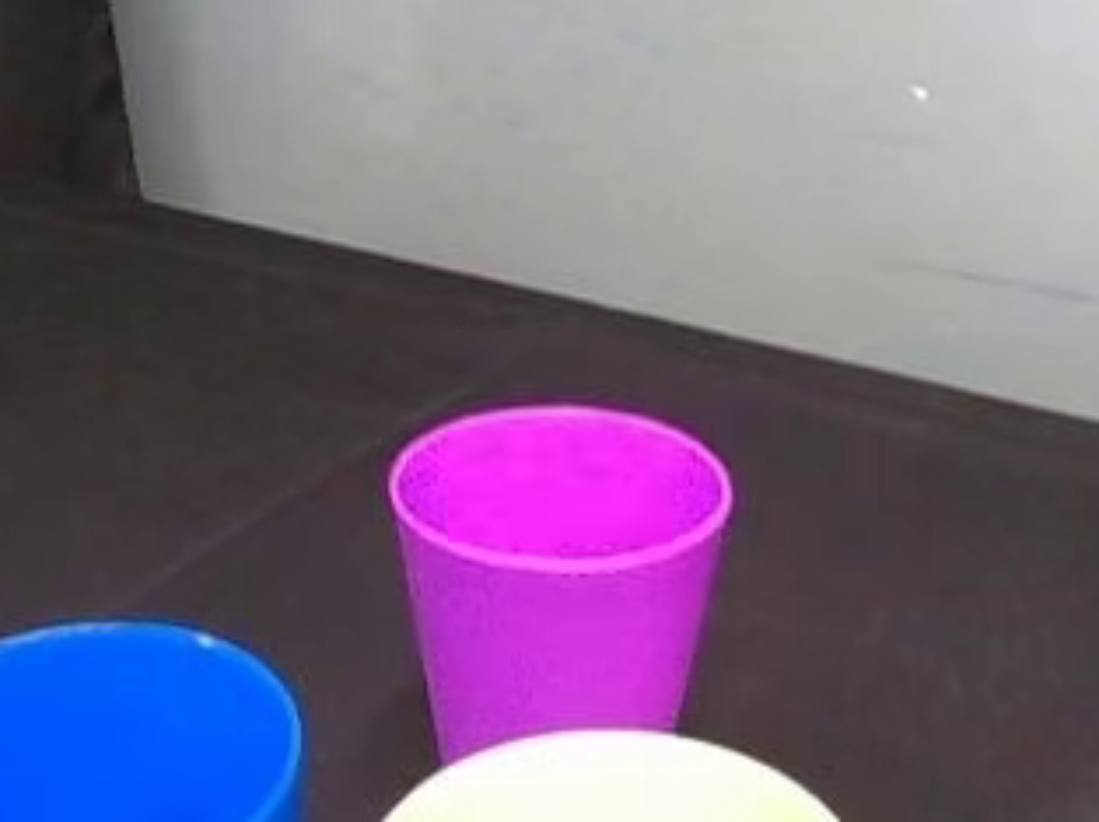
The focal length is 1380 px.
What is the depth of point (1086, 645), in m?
0.358
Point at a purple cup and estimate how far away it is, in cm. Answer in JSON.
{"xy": [554, 526], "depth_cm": 29.7}
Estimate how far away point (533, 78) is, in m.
0.832
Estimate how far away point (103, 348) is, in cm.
52.1
